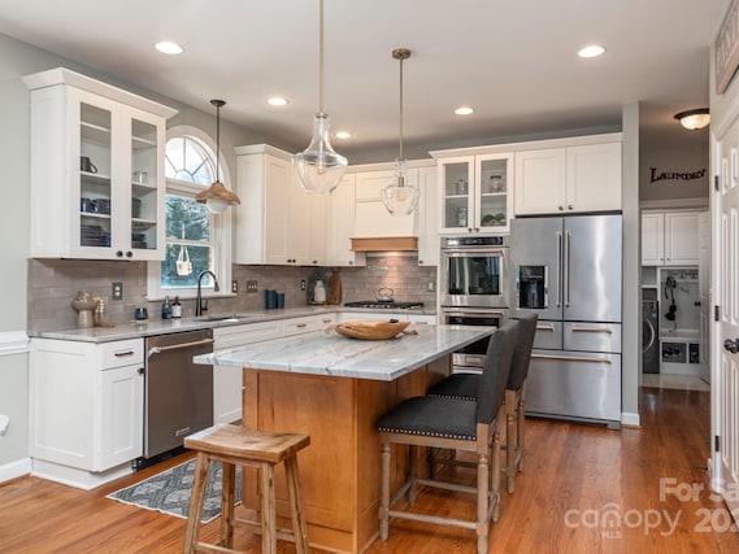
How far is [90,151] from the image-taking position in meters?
3.39

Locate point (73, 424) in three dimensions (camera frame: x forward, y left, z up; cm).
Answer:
(313, 174, -87)

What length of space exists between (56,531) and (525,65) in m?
3.89

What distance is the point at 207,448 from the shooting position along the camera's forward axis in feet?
6.69

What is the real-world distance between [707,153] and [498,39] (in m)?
4.01

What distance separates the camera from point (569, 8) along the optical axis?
2.85 m

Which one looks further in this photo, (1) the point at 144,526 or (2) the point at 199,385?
(2) the point at 199,385

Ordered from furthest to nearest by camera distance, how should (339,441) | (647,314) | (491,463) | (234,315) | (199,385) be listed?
(647,314) → (234,315) → (199,385) → (491,463) → (339,441)

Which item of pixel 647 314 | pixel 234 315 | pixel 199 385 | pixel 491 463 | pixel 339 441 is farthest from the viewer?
pixel 647 314

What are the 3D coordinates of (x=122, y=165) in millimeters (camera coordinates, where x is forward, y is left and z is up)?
(3533, 1640, 743)

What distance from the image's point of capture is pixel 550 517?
2.68 meters

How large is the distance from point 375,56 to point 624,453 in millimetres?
3221

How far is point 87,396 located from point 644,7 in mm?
3801

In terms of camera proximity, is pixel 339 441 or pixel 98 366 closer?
pixel 339 441

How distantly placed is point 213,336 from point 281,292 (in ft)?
6.18

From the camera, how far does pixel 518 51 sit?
3.40 metres

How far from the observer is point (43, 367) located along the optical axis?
3246mm

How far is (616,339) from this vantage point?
4.30 meters

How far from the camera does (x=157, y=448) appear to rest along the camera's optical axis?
11.1 ft

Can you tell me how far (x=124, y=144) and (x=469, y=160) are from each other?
2.98 meters

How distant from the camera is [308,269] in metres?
6.17

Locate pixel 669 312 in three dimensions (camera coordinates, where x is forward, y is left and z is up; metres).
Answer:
(6.60, -3.79, -0.44)

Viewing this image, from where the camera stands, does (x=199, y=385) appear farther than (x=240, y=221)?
No
